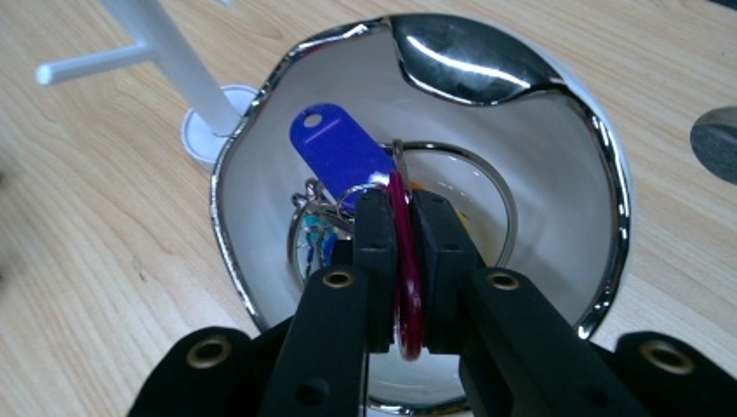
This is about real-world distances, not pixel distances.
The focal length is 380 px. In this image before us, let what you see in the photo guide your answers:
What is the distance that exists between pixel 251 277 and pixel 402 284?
0.075m

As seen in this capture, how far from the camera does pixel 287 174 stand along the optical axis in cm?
15.9

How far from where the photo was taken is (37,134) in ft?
0.908

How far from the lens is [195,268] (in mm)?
218

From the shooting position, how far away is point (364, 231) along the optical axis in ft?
0.284

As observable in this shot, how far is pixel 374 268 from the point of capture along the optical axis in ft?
0.260

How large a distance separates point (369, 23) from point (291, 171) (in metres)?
0.069

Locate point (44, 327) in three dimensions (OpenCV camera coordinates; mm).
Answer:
(-189, 70, 219)

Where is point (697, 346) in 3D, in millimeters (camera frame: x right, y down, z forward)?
(147, 62, 167)

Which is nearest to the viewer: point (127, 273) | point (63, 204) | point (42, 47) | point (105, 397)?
point (105, 397)

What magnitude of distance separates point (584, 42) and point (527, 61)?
0.589ft

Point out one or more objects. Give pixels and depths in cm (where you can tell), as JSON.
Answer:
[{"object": "short side peg", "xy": [94, 61], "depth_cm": 14.4}, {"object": "blue key tag", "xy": [339, 148]}, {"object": "bowl", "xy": [607, 174], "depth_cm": 9.9}, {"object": "red key tag", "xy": [405, 287], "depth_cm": 8.4}]

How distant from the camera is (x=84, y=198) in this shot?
24.9 centimetres

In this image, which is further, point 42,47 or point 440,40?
point 42,47

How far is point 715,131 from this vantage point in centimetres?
20.5

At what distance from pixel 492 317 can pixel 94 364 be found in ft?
0.769

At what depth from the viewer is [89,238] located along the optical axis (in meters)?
0.237

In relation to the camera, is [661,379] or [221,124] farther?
[221,124]
